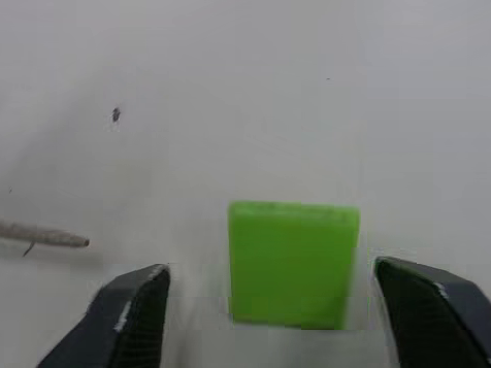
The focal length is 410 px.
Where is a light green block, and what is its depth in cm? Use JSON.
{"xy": [291, 247], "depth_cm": 9.3}
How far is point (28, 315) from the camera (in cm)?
11.1
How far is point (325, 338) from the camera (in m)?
0.100
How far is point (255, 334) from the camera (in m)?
0.102
